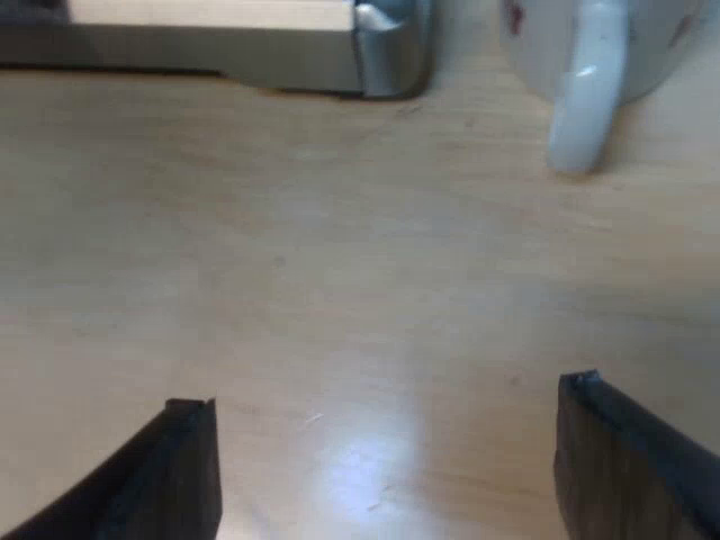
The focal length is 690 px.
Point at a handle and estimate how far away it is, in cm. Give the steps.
Location: (586, 104)
Endpoints: (564, 79), (620, 92)
Apparent span = √((620 − 564)² + (92 − 79)²) = 57 px
Actual span ≈ 1.8 cm
Depth = focal length × actual span / apparent span = 690 × 1.8 / 57 = 21.8 cm
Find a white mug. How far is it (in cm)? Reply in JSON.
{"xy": [591, 55], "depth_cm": 22.1}
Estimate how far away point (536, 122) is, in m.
0.304
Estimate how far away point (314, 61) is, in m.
0.289
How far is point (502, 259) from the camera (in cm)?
29.4
